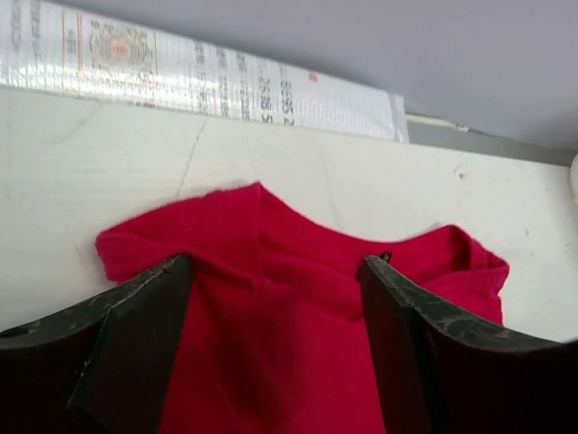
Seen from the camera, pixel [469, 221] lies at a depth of 28 centimetres.
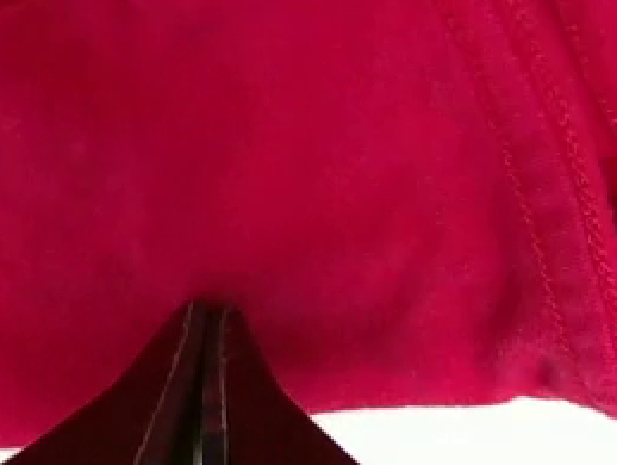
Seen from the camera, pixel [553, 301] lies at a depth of 14 centimetres.
